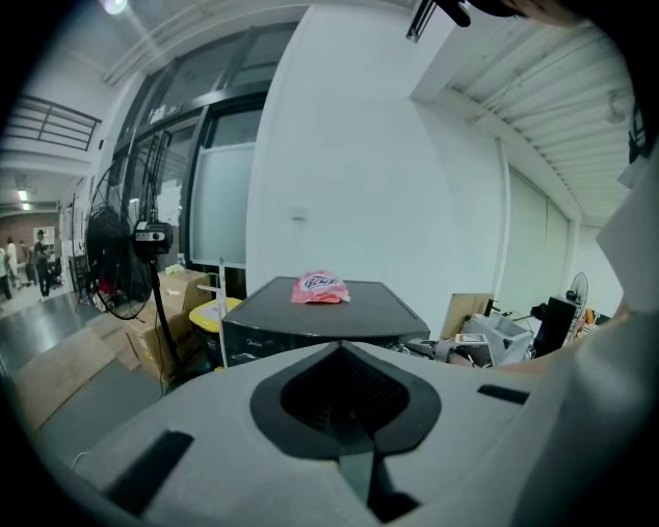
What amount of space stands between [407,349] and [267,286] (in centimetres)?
59.4

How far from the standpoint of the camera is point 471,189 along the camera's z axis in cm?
99.4

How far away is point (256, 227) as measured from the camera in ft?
3.396

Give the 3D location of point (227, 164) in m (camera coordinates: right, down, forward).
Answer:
(-1.027, -0.987, 1.264)

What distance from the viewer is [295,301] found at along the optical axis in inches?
21.10

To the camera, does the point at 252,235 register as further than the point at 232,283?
No

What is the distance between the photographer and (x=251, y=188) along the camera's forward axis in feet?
3.236

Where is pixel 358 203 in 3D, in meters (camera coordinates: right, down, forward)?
(0.194, -0.414, 1.023)

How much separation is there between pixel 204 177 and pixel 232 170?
1.198ft

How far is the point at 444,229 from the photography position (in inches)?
41.35

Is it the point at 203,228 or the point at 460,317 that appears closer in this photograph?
the point at 460,317

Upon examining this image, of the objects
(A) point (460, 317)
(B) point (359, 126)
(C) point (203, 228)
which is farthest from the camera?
(C) point (203, 228)

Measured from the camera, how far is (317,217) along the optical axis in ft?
3.416

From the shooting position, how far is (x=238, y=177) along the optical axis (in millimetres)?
1280

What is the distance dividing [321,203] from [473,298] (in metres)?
1.605

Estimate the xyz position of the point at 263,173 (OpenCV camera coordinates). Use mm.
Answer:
(-470, -641, 980)

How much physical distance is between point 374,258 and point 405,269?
0.867 ft

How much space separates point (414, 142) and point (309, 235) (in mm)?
1083

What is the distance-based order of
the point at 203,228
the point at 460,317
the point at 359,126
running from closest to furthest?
the point at 359,126, the point at 460,317, the point at 203,228

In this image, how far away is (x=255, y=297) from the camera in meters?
0.539

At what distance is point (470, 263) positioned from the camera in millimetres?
1102

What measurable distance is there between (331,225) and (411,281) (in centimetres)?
73.6

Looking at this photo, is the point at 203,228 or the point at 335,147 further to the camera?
the point at 203,228
